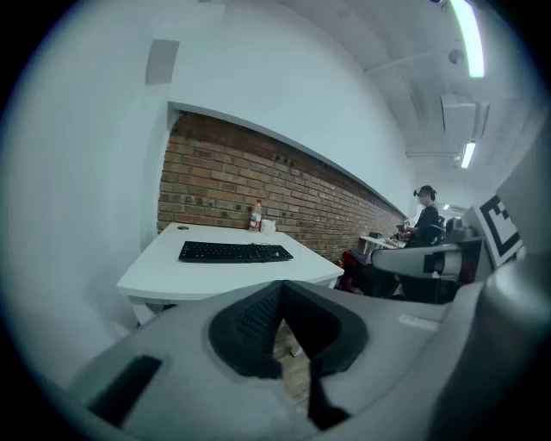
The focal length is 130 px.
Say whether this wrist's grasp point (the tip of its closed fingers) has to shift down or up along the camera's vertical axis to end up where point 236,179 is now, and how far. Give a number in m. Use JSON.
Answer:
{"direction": "up", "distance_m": 0.310}

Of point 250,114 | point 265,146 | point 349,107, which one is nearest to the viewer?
point 250,114

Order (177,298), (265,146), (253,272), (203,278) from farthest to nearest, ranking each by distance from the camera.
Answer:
(265,146) > (253,272) > (203,278) > (177,298)

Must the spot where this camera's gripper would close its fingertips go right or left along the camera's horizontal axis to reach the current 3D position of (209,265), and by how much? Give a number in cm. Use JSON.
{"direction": "left", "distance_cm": 23.4}

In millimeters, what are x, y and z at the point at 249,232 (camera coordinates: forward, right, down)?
(848, -198, 84)

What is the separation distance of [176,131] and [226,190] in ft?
1.590

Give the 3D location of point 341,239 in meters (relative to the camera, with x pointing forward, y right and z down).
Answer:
(1.491, 0.759, 0.250)

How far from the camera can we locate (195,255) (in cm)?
37.8

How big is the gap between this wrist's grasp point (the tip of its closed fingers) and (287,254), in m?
0.466

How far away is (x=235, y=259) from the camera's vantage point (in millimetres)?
433

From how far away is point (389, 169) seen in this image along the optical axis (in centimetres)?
157.8

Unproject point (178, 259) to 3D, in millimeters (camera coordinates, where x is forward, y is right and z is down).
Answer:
(357, -330, 133)

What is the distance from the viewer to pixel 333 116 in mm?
856

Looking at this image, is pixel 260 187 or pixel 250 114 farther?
pixel 260 187

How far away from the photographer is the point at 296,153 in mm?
957

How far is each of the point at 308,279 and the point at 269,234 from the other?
1.671ft

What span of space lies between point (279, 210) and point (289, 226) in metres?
0.175

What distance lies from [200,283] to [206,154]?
2.350 feet

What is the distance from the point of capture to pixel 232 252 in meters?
0.462

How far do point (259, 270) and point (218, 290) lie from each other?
0.164 m

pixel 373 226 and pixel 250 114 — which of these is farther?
pixel 373 226

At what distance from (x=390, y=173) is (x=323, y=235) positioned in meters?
1.605

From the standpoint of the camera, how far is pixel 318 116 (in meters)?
0.793

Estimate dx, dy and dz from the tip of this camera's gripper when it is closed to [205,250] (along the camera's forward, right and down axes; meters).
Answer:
(0.314, -0.271, 0.057)

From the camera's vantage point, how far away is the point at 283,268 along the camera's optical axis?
0.479 metres

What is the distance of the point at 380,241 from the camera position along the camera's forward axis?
1.629 metres

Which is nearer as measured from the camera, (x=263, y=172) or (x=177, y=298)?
(x=177, y=298)
